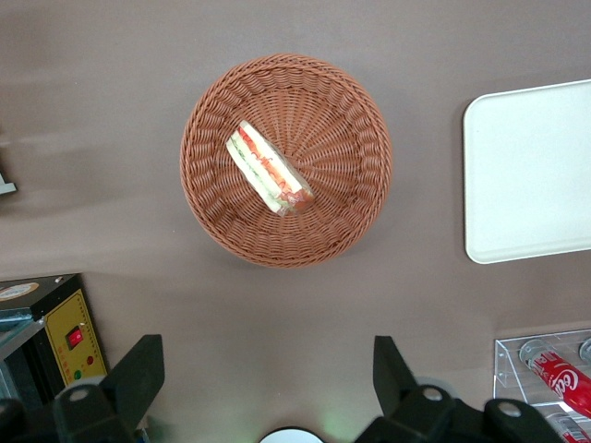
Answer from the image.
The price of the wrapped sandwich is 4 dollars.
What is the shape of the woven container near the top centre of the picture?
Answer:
The woven container is round.
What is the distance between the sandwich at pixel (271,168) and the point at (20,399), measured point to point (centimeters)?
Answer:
Approx. 44.9 cm
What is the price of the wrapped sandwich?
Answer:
The price of the wrapped sandwich is 4 dollars.
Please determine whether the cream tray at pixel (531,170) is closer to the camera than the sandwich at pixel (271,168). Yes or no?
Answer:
No
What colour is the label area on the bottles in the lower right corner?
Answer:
The label area on the bottles is red.
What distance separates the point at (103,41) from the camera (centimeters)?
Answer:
Approx. 49.7 cm
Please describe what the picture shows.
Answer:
The picture shows a grey surface seen from above, with a wrapped sandwich in a wicker basket, a pale tray to the right, a black and yellow device at the lower left, red-labelled bottles in a clear container at the lower right, and black gripper parts along the bottom edge.
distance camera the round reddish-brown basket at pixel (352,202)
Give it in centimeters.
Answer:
Approx. 54.2 cm
